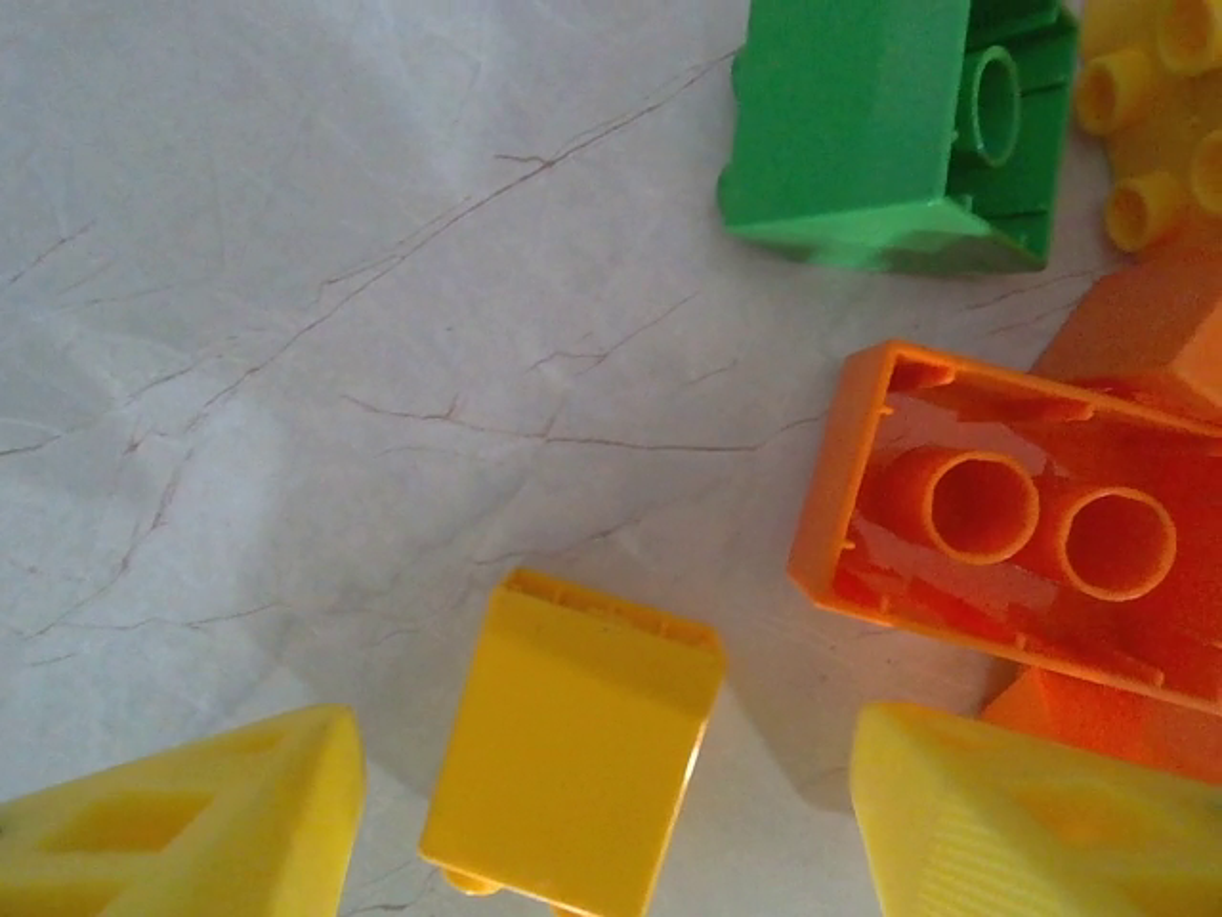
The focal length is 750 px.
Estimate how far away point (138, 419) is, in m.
0.114
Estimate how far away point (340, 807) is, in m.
0.087
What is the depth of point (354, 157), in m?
0.110
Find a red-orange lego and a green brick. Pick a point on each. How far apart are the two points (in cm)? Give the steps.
Red-orange lego: pixel (1110, 597), depth ≈ 8.8 cm
Green brick: pixel (854, 170), depth ≈ 8.5 cm
Difference across the image ≈ 5.8 cm
Depth difference = 8.8 − 8.5 = 0.3 cm
Straight-line distance = √(difference across the image² + depth difference²) = √(5.8² + 0.3²) = 5.8 cm
